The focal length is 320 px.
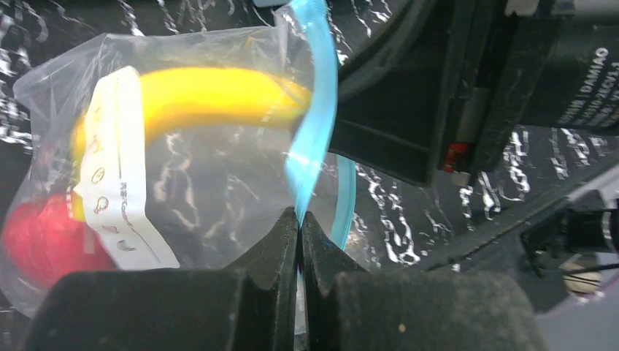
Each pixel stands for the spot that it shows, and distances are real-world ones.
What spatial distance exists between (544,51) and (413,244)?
13.24 inches

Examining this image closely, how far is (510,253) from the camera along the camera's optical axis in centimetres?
44.8

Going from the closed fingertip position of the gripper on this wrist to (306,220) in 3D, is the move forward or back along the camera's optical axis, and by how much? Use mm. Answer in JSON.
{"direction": "back", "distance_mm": 25}

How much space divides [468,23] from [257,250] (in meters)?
0.09

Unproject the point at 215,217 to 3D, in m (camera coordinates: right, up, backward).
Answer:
(-0.091, -0.040, -0.326)

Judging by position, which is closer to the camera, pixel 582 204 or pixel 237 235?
pixel 237 235

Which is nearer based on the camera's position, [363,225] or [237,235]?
[237,235]

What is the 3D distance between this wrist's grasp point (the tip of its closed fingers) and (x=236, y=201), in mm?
199

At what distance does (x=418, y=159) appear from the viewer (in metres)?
0.14

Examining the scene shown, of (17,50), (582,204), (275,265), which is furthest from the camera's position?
(582,204)

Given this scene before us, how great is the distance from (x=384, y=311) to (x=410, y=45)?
0.332ft

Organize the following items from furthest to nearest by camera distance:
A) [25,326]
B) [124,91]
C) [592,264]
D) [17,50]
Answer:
[592,264]
[17,50]
[25,326]
[124,91]

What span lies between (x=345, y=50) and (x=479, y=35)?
33.9 cm

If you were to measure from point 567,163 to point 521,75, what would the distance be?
558 millimetres

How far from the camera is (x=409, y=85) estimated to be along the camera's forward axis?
0.12 meters

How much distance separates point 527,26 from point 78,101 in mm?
348

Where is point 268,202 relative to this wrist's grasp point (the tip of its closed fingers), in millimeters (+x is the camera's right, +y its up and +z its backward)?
(-36, -9, -197)

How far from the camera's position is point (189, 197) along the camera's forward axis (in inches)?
12.65

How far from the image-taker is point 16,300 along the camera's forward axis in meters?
0.26

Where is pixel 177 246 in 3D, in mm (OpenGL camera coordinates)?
(-124, -66, -309)

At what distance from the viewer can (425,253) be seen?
0.40 meters

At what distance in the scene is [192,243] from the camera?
0.32 meters

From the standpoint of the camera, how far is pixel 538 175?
0.49 metres

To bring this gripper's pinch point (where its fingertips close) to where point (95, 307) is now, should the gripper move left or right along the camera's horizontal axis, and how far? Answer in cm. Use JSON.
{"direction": "left", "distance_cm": 1.8}

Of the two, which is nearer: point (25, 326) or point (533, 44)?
point (533, 44)

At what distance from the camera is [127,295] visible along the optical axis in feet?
0.10

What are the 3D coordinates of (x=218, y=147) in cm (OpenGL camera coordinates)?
(-9.1, 3.3, -33.7)
